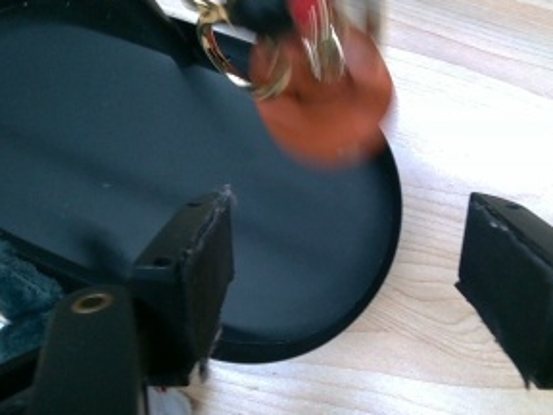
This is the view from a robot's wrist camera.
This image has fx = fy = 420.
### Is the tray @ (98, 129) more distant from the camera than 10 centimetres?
yes

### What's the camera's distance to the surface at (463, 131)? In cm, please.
I'd estimate 22 centimetres.

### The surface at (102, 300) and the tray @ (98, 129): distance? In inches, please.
About 8 inches.

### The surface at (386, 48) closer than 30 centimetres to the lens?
yes

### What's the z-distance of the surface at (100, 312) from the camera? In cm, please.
The depth is 7 centimetres.

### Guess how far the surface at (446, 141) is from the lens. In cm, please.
Roughly 22 centimetres from the viewpoint.

